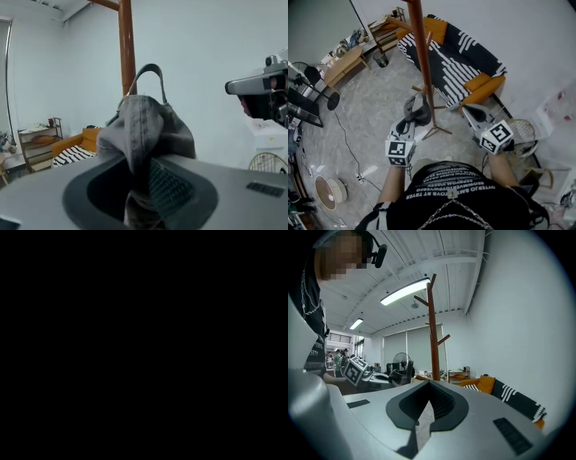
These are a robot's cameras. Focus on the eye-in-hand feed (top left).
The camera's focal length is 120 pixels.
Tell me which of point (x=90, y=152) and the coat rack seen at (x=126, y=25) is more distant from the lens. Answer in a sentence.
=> Of point (x=90, y=152) and the coat rack seen at (x=126, y=25), the one farther from the camera is point (x=90, y=152).
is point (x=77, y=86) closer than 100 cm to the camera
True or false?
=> False
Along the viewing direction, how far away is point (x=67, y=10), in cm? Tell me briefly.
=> Looking through the camera, point (x=67, y=10) is about 146.8 cm away.
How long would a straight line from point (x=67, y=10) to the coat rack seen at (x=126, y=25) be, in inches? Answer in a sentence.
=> Point (x=67, y=10) and the coat rack seen at (x=126, y=25) sit about 99.5 in from each other.
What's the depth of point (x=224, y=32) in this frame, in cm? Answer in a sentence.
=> From the viewpoint of this photo, point (x=224, y=32) is 86.3 cm away.
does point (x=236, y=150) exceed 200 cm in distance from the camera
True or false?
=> False
